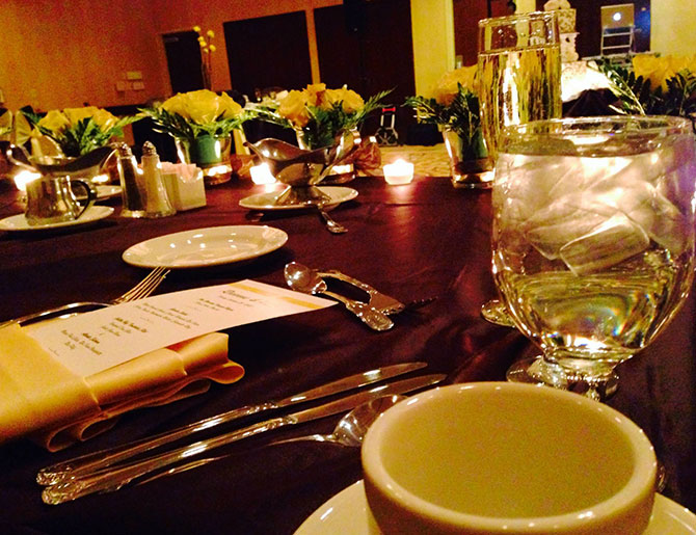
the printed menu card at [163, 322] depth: 57.6 cm
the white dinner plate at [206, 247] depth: 82.8 cm
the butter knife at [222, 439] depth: 48.5 cm
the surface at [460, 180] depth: 108.6 cm
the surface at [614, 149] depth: 48.8 cm
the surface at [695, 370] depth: 52.6 cm
